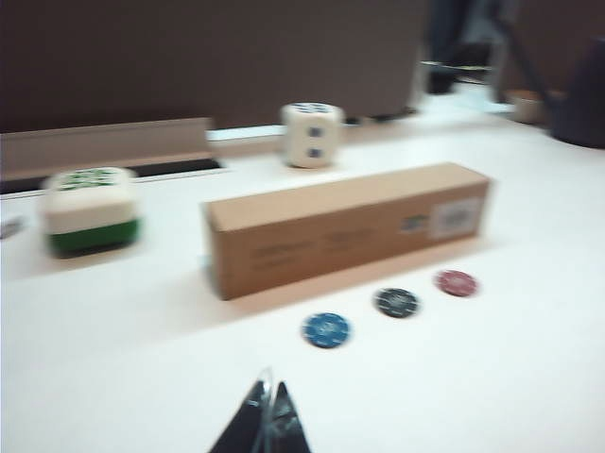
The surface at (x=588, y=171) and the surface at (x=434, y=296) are forty-five centimetres apart.
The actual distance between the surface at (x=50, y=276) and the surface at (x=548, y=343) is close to forty-three centimetres.
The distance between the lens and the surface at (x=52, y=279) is thirty-nine centimetres.
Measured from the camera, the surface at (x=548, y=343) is thirty-three centimetres away.
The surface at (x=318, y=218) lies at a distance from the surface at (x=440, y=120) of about sixty-three centimetres.
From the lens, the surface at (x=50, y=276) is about forty centimetres away.
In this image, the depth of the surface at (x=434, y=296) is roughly thirty-eight centimetres.
